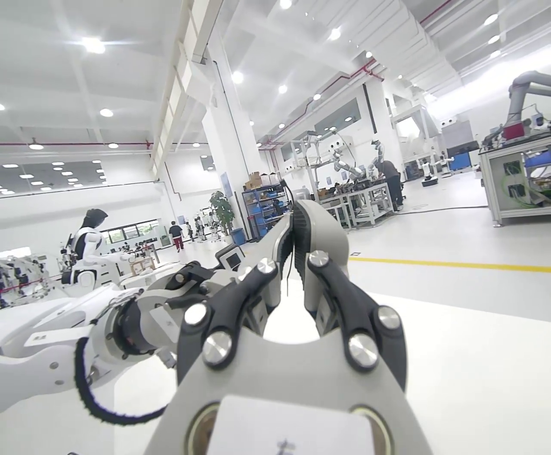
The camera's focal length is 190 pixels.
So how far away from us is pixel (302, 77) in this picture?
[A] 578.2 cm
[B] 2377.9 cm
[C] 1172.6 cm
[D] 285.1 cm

[A] 578.2 cm

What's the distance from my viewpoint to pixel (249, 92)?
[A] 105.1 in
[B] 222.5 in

[B] 222.5 in

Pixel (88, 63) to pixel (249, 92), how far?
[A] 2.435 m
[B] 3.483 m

[B] 3.483 m

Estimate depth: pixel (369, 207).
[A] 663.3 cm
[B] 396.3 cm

[B] 396.3 cm

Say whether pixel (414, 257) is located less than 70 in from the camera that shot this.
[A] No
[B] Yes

[A] No

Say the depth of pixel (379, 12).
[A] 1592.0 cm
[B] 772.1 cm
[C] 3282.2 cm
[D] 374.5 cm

[D] 374.5 cm

